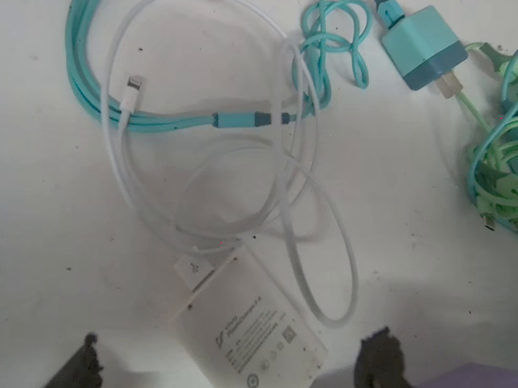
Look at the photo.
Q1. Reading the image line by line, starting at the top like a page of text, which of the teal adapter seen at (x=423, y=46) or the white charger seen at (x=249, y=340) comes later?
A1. the white charger

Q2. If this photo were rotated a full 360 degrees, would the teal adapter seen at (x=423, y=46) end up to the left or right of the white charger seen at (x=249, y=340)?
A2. right

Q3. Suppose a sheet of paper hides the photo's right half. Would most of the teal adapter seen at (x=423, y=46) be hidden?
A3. yes

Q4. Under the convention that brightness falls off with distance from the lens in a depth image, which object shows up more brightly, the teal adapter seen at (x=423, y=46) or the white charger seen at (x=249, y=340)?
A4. the white charger

